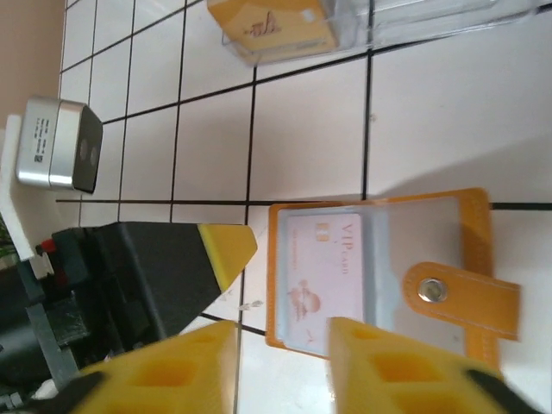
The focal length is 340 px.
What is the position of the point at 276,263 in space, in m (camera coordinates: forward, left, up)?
(0.252, -0.001, -0.039)

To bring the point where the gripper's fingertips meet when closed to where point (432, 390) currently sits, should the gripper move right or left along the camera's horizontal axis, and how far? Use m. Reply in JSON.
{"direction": "right", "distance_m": 0.024}

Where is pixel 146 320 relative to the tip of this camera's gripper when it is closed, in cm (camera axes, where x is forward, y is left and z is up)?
(6.5, 6.2, -1.7)

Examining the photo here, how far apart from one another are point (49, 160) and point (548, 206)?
0.766 ft

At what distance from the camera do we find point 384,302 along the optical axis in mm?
205

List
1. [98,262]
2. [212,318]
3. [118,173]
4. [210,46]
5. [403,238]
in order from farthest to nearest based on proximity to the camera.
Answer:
[118,173] > [210,46] > [212,318] > [403,238] > [98,262]

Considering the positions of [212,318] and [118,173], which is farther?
[118,173]

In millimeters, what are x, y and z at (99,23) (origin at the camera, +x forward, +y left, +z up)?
(457, 239, 253)

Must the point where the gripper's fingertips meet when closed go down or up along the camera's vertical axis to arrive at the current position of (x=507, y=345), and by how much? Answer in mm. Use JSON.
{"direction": "down", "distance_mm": 33}

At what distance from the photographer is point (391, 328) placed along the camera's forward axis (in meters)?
0.20

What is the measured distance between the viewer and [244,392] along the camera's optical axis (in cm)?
26.8

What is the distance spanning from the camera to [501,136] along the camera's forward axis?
17.6 cm

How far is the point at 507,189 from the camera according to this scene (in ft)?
0.57

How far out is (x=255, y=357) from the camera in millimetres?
264

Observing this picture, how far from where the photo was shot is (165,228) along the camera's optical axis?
0.516ft

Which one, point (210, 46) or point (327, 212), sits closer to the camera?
point (327, 212)

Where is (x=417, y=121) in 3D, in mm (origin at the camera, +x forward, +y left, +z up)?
(202, -85, 53)

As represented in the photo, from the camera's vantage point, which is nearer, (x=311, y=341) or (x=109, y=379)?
(x=109, y=379)

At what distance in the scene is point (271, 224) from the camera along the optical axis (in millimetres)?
258

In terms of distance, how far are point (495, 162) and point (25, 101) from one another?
2.147ft

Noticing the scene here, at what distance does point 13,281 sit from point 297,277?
159mm

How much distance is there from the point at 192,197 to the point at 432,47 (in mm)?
226

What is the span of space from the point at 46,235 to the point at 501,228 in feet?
0.73

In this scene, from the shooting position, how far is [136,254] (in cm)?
15.3

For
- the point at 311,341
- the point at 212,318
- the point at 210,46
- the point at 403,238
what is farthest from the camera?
the point at 210,46

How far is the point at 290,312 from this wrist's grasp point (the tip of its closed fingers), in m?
0.15

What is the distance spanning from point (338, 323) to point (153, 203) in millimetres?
311
